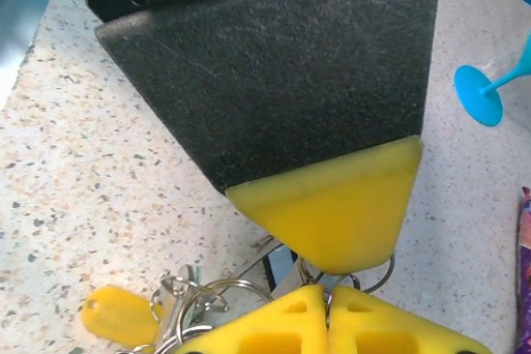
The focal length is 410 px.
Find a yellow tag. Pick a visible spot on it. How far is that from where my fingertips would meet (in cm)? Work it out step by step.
Where the fingertips would meet: at (328, 307), depth ≈ 9.3 cm
Yellow tag: at (115, 314), depth ≈ 19.3 cm
Forward = object depth - fingertip depth = 19.3 - 9.3 = 10.0 cm
Right of the fingertips ≈ -10.1 cm
Down from the fingertips ≈ 4.1 cm
Total distance = sqrt(forward^2 + right^2 + down^2) = sqrt(10.0^2 + (-10.1)^2 + 4.1^2) = 14.8 cm
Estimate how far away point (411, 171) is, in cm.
6.8
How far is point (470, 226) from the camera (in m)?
0.355
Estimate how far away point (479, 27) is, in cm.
50.8
